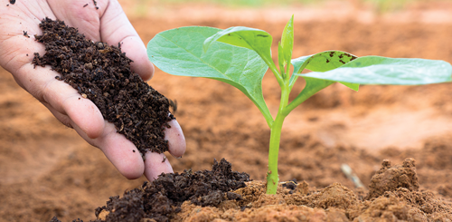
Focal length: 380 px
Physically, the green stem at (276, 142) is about 6.2 centimetres in length.
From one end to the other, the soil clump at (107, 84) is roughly 11.2 centimetres.
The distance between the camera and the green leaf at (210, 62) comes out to 23.1 centimetres.
